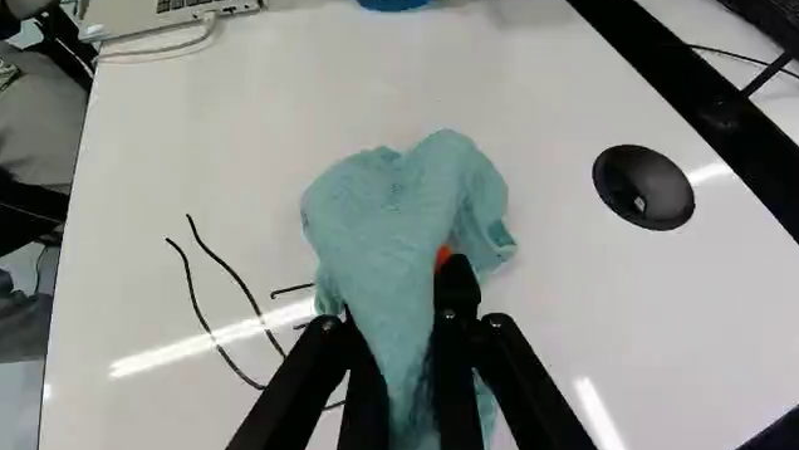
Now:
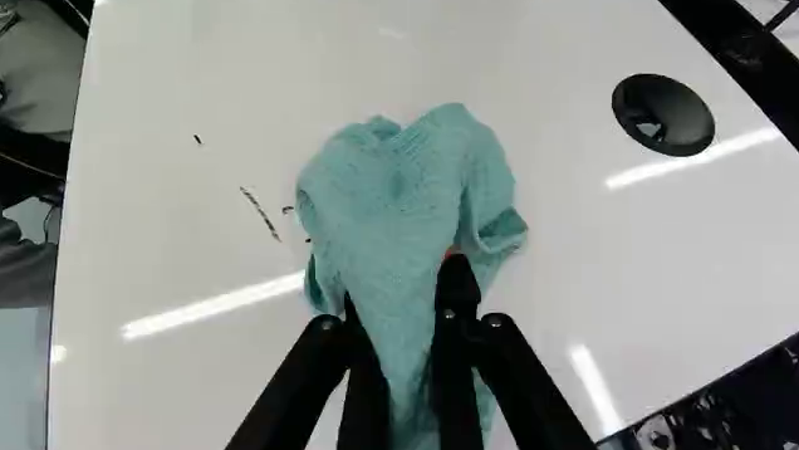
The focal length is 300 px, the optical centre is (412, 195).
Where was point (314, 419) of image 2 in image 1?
on the gripper
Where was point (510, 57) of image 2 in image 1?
[495, 130]
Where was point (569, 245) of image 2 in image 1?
[556, 329]
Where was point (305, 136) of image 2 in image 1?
[296, 215]
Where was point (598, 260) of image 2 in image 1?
[585, 345]
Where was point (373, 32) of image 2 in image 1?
[364, 106]
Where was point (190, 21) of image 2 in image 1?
[187, 96]
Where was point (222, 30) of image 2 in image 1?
[219, 105]
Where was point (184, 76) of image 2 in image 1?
[179, 152]
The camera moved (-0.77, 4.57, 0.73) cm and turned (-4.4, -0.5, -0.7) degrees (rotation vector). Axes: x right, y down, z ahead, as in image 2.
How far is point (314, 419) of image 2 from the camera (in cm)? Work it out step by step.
In image 1: it moves with the camera, so can't triangulate
Depth by eye ~ 10.9 cm
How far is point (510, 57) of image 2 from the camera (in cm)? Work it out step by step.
In image 1: (495, 130)
Lens distortion: small
Without the rotation = (495, 130) rotated by (4.4, 0.5, 0.7) degrees = (500, 106)
Parallax in y = 106 - 57 = 49 px
Pixels from centre = 106 - 195 = -89 px
Depth = (focal length * move down - pixels from centre * move ahead) / parallax = (300 * 4.57 - (-89) * 0.73) / 49 = (1371 - (-64.97)) / 49 = 1435.97 / 49 = 29.3 cm
